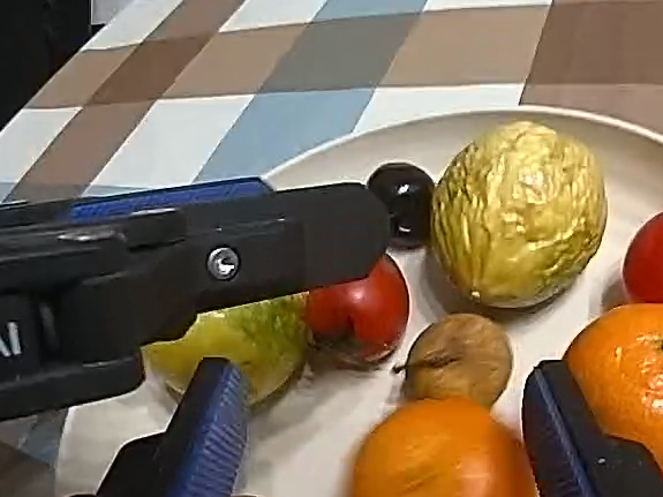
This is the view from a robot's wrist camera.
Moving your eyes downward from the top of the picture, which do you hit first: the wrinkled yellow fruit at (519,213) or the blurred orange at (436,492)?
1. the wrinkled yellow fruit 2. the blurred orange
1
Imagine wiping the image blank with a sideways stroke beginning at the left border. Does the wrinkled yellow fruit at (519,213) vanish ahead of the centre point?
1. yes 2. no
2
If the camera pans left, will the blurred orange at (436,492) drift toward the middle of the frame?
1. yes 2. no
2
